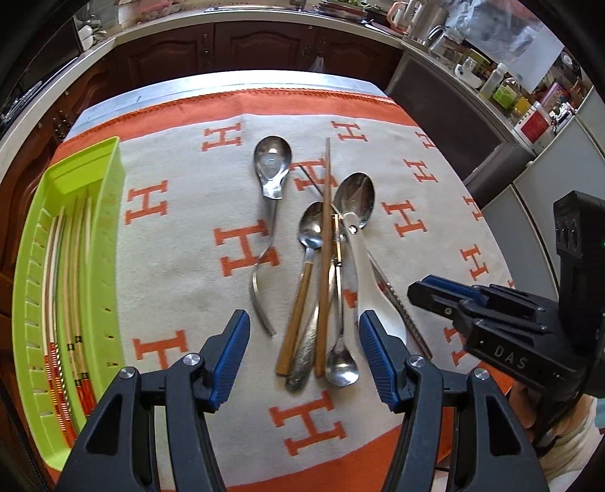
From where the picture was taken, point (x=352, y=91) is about 14.8 in away.
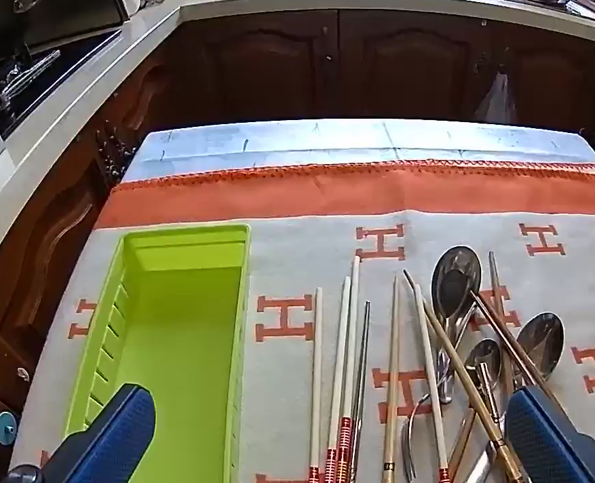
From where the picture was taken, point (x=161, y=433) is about 10.5 in away.
